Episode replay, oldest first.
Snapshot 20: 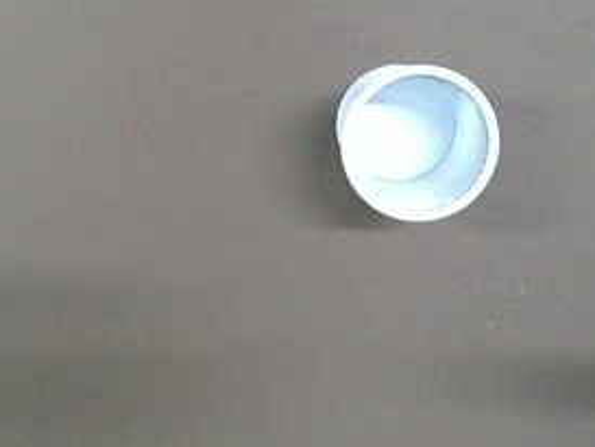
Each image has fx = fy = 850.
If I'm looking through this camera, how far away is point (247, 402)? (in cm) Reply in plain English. It's 62.3cm away.
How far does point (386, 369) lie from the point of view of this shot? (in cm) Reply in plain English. The depth is 61.9cm.
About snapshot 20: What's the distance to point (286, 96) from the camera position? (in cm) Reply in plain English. Somewhere near 57.2cm.
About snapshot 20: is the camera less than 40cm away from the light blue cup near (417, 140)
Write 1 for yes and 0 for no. 0
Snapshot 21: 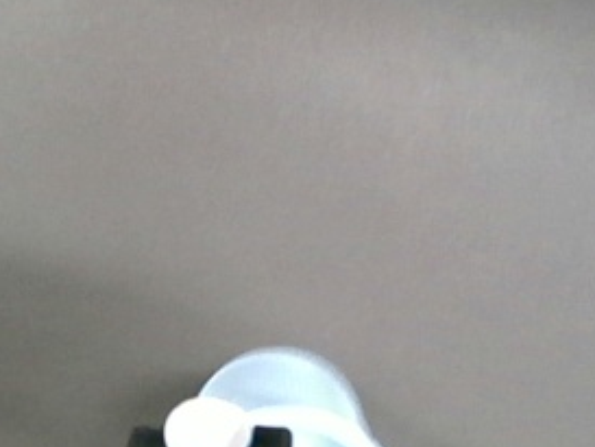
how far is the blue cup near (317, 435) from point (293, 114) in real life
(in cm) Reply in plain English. 14.4cm or so.
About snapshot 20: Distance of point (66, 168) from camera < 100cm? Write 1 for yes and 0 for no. 1
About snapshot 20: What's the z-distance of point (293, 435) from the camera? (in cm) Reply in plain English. The camera is 63.0cm from point (293, 435).
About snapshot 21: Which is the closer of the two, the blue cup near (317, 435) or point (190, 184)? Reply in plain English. Closer: the blue cup near (317, 435)
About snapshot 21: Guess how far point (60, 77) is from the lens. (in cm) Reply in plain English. Approximately 38.3cm.
